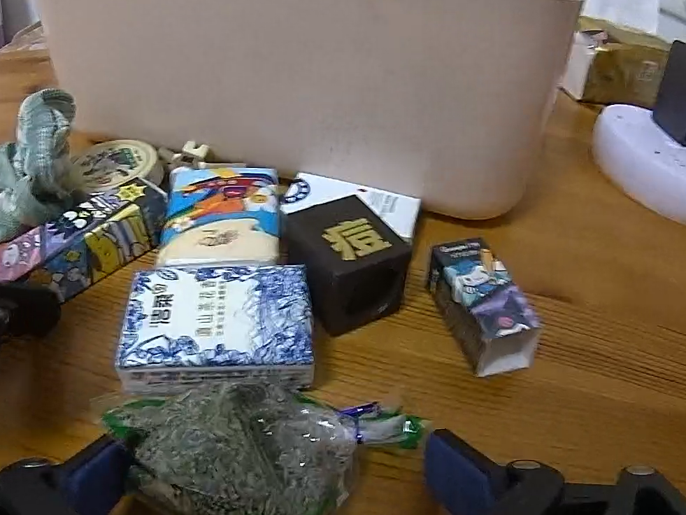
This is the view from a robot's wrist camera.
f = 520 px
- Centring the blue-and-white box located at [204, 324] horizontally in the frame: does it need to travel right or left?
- right
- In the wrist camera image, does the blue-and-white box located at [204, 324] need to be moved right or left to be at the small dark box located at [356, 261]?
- right
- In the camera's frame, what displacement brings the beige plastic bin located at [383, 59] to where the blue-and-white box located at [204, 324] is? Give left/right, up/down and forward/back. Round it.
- left 7 centimeters, down 11 centimeters and back 2 centimeters
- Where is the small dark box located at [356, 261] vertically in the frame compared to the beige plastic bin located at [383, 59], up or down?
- down
